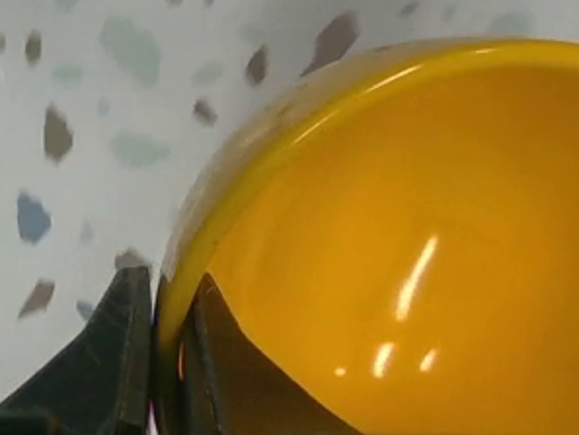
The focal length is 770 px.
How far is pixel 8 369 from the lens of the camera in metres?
0.281

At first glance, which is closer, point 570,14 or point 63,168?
point 63,168

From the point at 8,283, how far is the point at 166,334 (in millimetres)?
179

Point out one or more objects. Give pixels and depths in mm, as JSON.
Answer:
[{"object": "orange-yellow bowl", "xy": [472, 244], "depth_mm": 180}]

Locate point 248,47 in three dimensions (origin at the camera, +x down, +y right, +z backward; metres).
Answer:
(-0.061, -0.015, -0.274)

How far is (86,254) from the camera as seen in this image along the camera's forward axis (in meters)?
0.278

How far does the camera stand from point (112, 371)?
92mm

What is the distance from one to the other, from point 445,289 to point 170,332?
0.085 m

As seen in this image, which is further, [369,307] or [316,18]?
[316,18]

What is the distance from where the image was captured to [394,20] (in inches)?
11.14

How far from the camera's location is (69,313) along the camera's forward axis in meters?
0.282

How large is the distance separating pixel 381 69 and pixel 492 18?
18.6 centimetres

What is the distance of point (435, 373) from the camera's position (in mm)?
186

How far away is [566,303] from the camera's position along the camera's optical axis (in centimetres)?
17.8

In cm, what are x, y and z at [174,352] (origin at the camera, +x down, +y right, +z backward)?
(2.1, -1.8, -11.8)

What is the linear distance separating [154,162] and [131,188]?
0.50 inches

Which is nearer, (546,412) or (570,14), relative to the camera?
(546,412)

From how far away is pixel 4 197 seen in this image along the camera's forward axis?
267 mm
